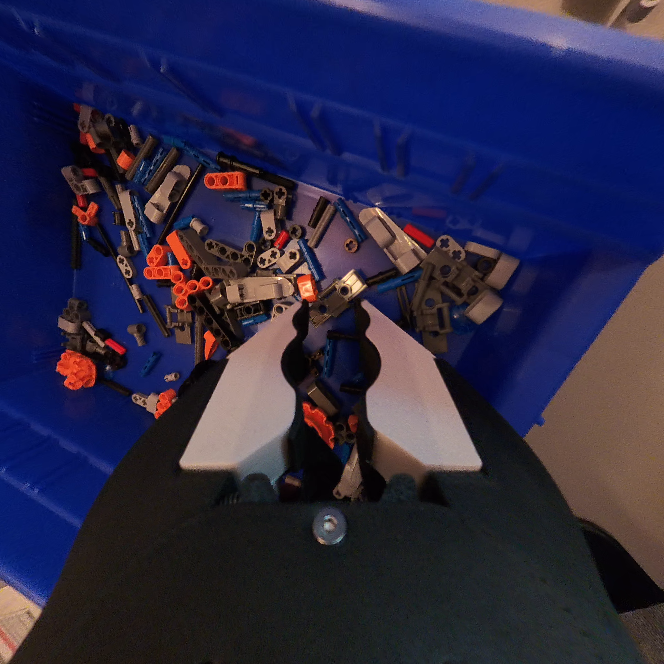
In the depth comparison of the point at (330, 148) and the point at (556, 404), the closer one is the point at (330, 148).
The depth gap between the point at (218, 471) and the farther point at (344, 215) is 8 centimeters.
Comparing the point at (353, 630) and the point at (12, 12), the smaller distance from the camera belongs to the point at (353, 630).
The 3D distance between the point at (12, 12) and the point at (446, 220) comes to 16 centimeters.
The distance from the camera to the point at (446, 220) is 12 centimeters.
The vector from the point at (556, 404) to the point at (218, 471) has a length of 16 centimeters.
